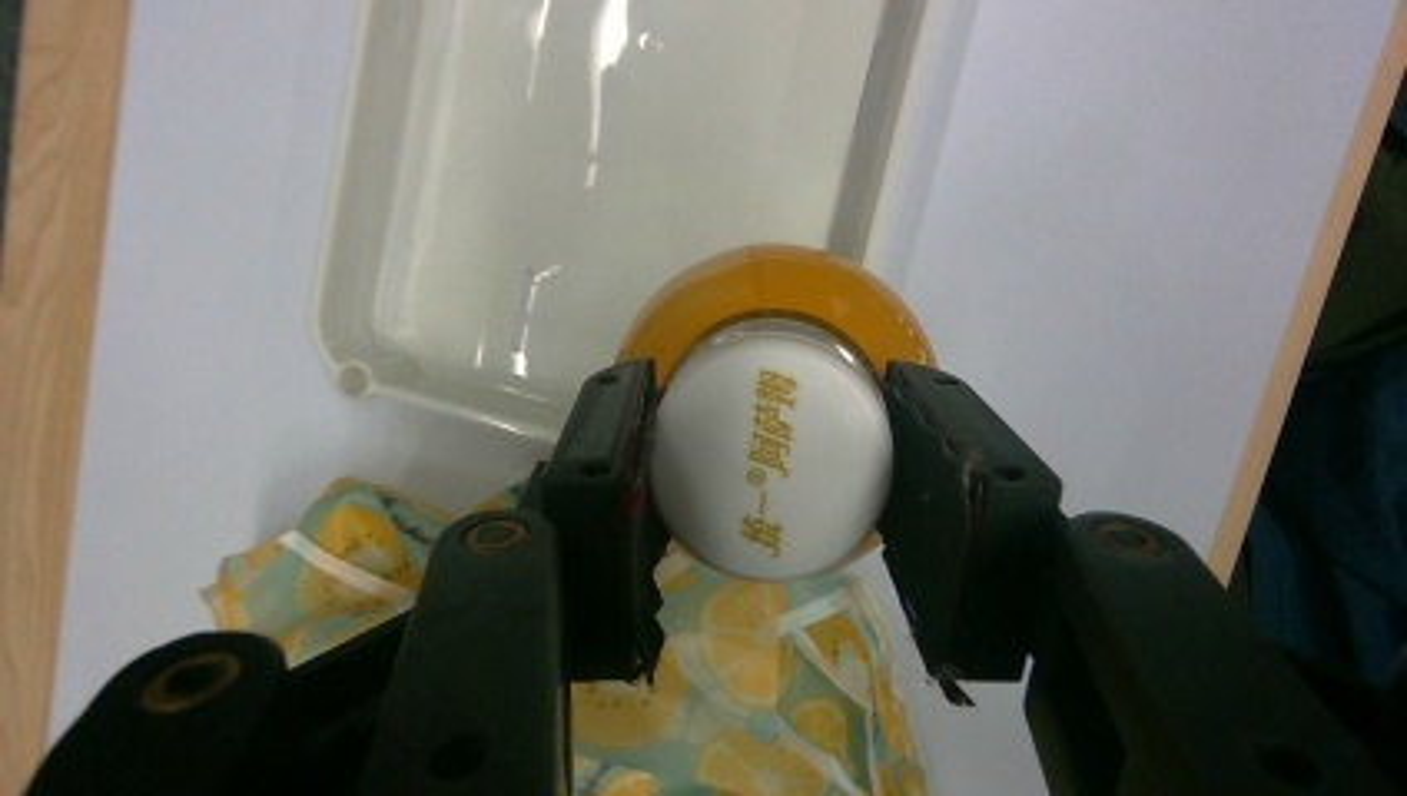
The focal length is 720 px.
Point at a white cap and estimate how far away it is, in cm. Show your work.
Position in the image: (774, 446)
Endpoints: (655, 449), (890, 449)
Span in the image = 890 - 655 = 235 px
Physical span: about 3.0 cm
Distance = focal length * physical span / span in the image = 720 * 3.0 / 235 = 9.2 cm
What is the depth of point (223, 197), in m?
0.32
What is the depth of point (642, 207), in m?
0.29
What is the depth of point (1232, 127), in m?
0.27
